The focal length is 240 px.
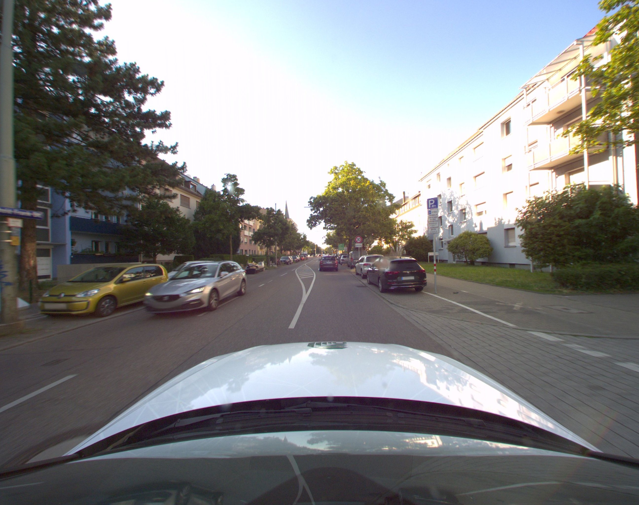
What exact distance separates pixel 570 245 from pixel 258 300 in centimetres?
1195

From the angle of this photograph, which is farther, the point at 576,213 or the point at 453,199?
the point at 453,199

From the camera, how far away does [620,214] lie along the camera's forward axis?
940 centimetres

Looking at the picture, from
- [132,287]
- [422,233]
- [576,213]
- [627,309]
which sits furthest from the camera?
[422,233]

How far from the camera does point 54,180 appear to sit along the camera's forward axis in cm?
776

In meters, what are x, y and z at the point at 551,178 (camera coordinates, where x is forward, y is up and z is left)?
(14.72, 4.42, -14.03)

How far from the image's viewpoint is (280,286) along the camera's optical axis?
1166 cm

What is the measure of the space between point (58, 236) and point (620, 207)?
30724 mm

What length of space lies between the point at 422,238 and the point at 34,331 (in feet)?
107

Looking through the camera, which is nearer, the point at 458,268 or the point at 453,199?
the point at 458,268

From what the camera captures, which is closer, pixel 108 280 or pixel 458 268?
pixel 108 280

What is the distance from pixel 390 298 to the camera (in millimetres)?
8364

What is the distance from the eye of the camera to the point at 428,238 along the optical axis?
33482 millimetres

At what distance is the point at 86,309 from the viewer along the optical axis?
6.58 metres

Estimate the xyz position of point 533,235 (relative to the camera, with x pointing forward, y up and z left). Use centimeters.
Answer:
(969, 61, -848)

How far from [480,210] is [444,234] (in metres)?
6.60

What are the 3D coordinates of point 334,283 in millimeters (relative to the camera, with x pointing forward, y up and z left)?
(13068, -1736, -566)

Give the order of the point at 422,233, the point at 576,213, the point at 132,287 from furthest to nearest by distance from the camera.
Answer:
the point at 422,233, the point at 576,213, the point at 132,287

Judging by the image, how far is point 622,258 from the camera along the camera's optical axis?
359 inches

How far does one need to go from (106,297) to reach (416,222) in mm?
37780

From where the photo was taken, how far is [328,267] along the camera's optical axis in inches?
826

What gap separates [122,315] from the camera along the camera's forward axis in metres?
7.06

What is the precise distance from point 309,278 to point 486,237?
15.4 metres
